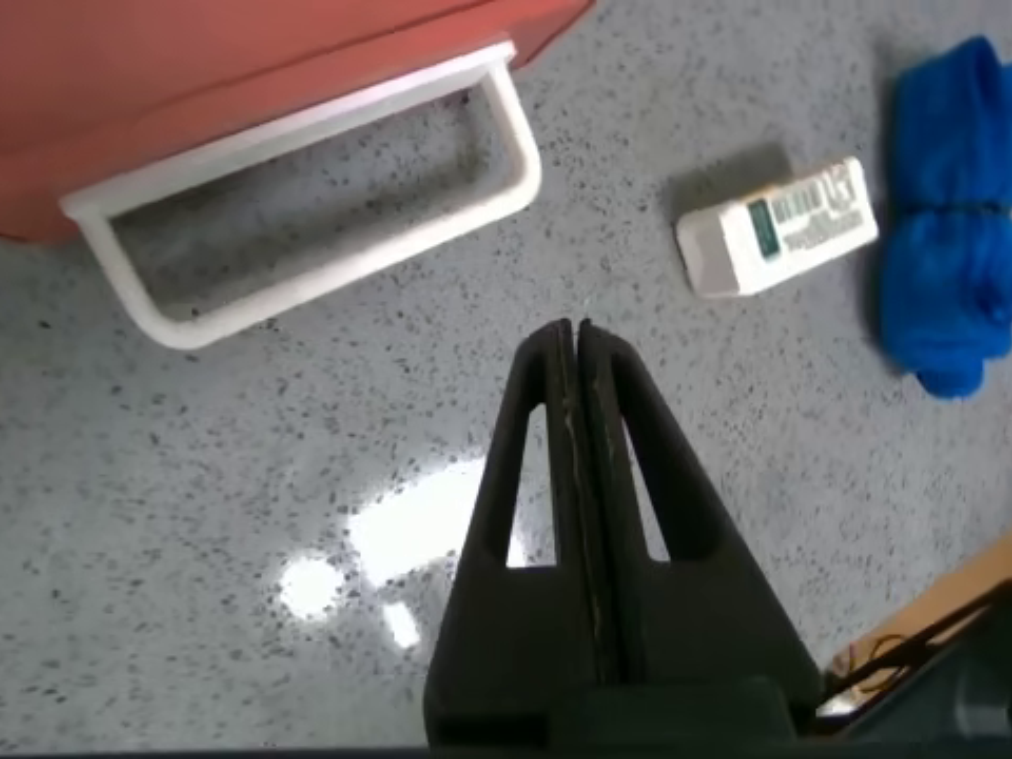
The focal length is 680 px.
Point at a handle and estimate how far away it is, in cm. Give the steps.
Location: (321, 123)
Edge pixels: (109, 280), (529, 125)
Apparent size = √((529 − 109)² + (280 − 125)²) = 448 px
Real size ≈ 14.8 cm
Depth = focal length × real size ÷ apparent size = 680 × 14.8 ÷ 448 = 22.5 cm
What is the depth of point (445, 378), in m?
0.29
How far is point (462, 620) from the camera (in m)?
0.07
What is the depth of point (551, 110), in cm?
29.7
